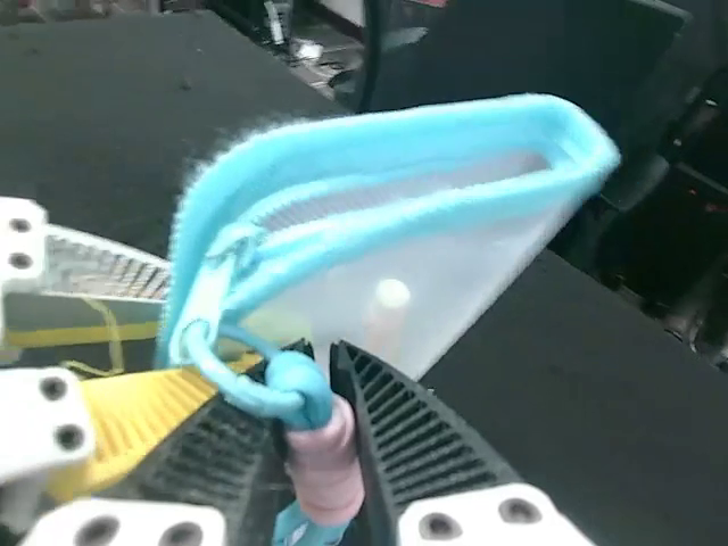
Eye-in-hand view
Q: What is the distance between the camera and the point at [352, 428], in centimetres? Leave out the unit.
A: 11.1
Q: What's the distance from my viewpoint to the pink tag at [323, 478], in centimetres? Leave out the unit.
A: 11.3
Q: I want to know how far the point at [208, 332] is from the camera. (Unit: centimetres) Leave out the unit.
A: 11.8
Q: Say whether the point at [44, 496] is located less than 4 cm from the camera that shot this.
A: no
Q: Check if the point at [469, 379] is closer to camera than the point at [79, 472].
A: no
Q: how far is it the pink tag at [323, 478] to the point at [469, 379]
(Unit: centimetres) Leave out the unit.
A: 23.6
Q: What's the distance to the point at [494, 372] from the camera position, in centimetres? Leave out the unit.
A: 34.3
